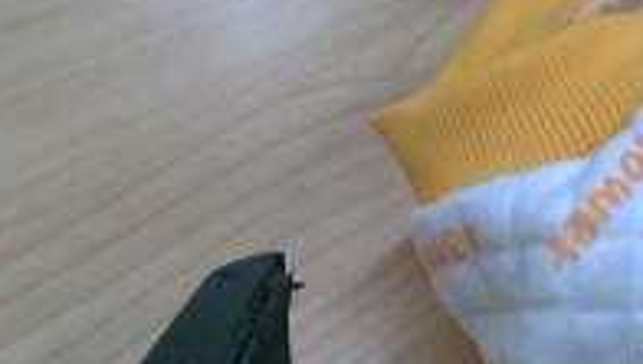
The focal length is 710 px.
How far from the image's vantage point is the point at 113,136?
0.698ft

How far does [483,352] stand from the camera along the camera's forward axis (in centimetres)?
13.5

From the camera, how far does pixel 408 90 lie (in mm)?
225

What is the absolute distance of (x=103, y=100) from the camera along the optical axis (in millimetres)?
221

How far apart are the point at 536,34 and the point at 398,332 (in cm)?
7.6

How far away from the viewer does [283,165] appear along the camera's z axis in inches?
8.12

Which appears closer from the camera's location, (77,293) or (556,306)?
(556,306)

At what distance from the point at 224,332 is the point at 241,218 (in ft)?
0.385

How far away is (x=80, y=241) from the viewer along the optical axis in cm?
19.0

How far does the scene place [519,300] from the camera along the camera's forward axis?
0.124 m

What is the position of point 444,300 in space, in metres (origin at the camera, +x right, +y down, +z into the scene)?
(0.026, 0.024, 0.144)

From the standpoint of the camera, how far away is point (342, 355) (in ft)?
0.554

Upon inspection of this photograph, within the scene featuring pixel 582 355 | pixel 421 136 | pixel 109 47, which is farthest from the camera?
pixel 109 47

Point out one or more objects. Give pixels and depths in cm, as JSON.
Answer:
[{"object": "yellow ribbed collar", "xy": [556, 77], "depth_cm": 13.6}]

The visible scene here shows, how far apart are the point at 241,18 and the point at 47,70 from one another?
0.062 metres

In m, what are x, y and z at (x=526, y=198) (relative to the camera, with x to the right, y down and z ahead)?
(0.037, 0.003, 0.126)

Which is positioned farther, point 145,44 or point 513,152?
point 145,44
